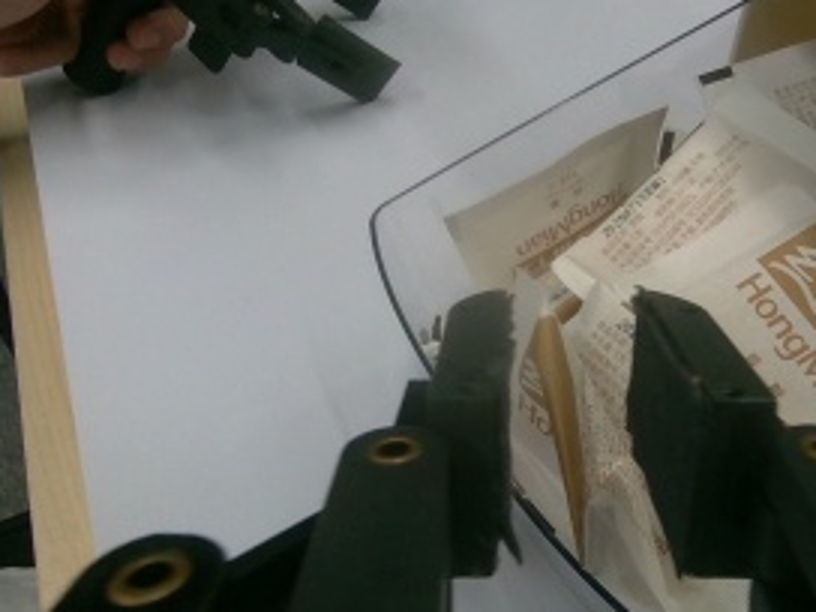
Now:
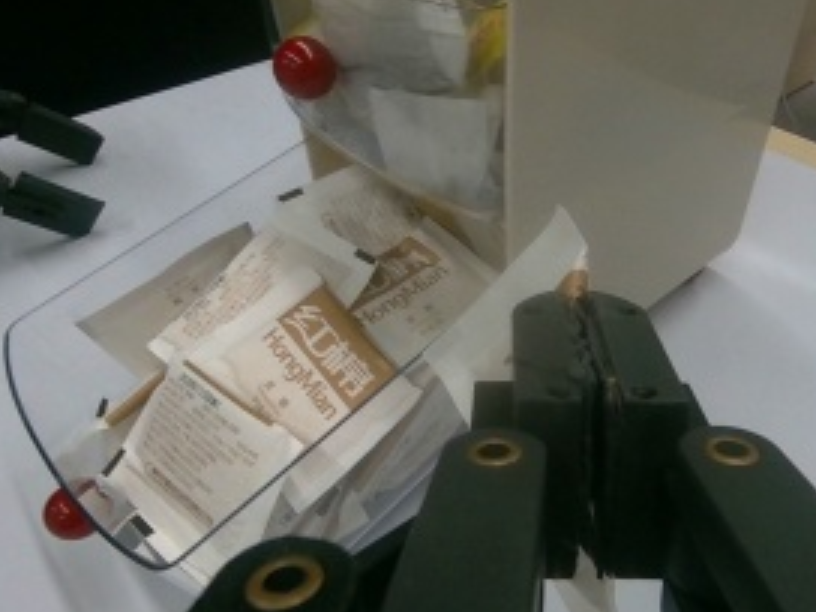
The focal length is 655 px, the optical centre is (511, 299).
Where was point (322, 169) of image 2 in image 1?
[754, 46]
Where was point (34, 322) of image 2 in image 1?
[399, 208]
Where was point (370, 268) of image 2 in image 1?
out of view
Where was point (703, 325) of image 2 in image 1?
out of view
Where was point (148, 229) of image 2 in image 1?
[442, 103]
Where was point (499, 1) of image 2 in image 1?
out of view
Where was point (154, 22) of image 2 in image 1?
out of view
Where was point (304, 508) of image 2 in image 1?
out of view
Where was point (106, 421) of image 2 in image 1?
hidden
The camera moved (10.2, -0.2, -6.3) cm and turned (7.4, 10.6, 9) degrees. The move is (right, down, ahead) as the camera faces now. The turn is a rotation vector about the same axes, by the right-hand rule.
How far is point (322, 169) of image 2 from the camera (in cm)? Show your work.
Match in image 1: (754, 46)
Lens distortion: small
Without the rotation = (754, 46) rotated by (-7.4, -10.6, -9) degrees = (585, 125)
Shift in x = 585 - 322 = 263 px
Pixels from centre = 585 - 511 = 74 px
Depth = (focal length * move right - pixels from centre * move ahead) / shift = (655 * 10.2 - 74 * (-6.3)) / 263 = (6681 - (-466.2)) / 263 = 7147.2 / 263 = 27.2 cm
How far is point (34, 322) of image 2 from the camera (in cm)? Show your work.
Match in image 1: (399, 208)
Lens distortion: small
Without the rotation = (399, 208) rotated by (-7.4, -10.6, -9) degrees = (263, 320)
Shift in x = 263 - 34 = 229 px
Pixels from centre = 263 - 511 = -248 px
Depth = (focal length * move right - pixels from centre * move ahead) / shift = (655 * 10.2 - (-248) * (-6.3)) / 229 = (6681 - 1562.4) / 229 = 5118.6 / 229 = 22.4 cm
